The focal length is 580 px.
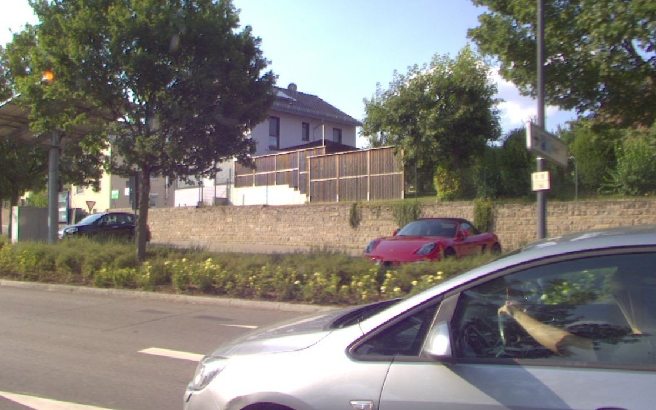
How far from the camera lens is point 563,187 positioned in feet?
72.0

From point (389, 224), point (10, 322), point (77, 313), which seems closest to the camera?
point (10, 322)

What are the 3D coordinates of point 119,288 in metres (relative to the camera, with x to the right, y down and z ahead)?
(-4.29, 1.65, 11.54)

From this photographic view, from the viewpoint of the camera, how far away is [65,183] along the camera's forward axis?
17692 millimetres

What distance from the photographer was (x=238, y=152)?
15.2 m

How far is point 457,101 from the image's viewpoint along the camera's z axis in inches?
948

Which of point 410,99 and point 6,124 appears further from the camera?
point 410,99

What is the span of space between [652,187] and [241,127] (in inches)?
562

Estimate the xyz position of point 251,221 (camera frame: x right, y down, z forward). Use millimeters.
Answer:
(-4324, 898, 32011)

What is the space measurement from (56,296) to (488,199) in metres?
17.5

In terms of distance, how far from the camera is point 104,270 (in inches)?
474

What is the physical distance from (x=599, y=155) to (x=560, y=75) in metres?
11.4

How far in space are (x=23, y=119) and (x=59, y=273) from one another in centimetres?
623

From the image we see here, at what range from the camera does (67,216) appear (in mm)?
50414

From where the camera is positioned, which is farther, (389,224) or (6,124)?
(389,224)

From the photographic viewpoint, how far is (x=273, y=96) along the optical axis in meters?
14.5

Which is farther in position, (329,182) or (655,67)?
(329,182)

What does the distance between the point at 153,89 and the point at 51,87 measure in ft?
12.3

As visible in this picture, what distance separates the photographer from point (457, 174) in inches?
990

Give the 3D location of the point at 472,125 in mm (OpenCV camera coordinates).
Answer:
(5891, -3110, 24257)

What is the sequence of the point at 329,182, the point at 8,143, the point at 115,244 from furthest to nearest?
the point at 329,182 → the point at 8,143 → the point at 115,244

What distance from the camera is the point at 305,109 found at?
44947 mm

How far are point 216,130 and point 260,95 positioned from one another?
1648 mm
